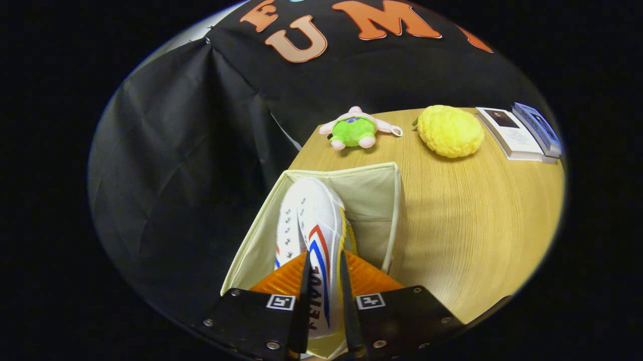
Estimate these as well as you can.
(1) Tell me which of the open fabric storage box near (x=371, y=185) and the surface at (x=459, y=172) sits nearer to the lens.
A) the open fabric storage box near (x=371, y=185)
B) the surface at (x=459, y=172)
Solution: A)
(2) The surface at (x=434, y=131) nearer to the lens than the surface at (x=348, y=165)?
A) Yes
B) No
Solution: A)
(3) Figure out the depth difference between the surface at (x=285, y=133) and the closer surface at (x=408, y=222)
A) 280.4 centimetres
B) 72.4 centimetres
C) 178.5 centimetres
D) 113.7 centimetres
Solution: B)
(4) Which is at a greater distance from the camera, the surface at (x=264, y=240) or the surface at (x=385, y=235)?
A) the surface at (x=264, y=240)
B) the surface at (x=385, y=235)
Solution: B)
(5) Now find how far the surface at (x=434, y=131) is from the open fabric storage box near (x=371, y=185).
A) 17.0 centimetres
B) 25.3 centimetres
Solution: B)
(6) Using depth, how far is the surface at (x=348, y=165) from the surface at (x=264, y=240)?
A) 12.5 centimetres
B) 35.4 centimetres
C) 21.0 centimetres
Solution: B)
